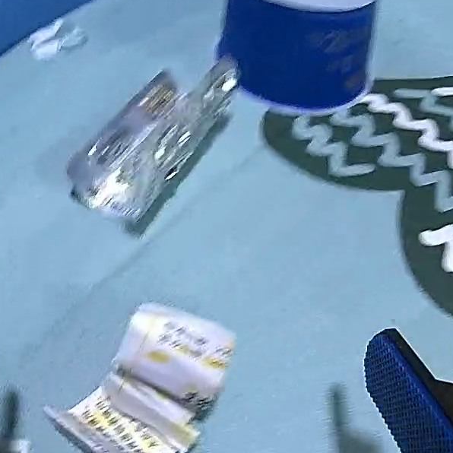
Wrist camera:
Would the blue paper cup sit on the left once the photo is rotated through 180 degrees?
yes
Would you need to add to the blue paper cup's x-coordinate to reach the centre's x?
no
